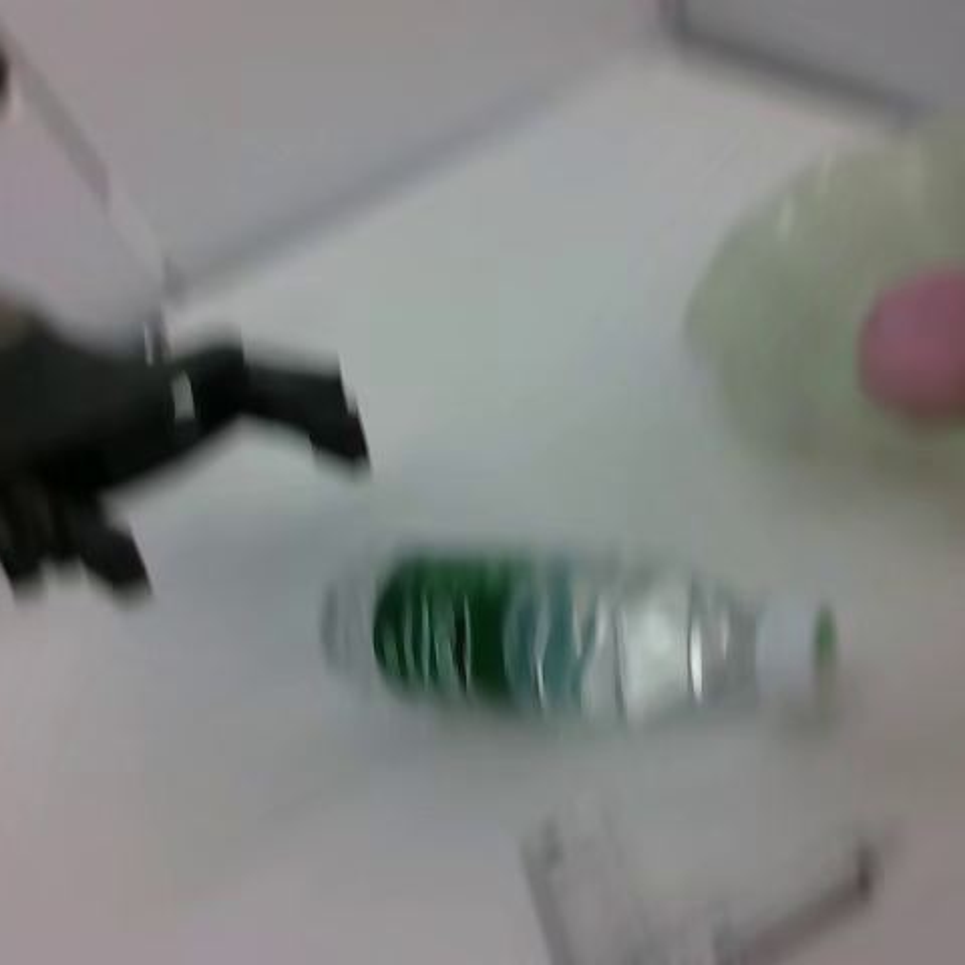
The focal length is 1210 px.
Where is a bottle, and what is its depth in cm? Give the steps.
Location: (600, 638)
Edge pixels: (574, 717), (584, 558)
Apparent size = sqrt((584 - 574)**2 + (717 - 558)**2) = 159 px
Actual size ~ 5.1 cm
Depth = focal length * actual size / apparent size = 1210 * 5.1 / 159 = 38.8 cm
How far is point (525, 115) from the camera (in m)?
0.867
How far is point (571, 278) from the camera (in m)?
0.664
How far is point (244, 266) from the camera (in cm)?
84.1
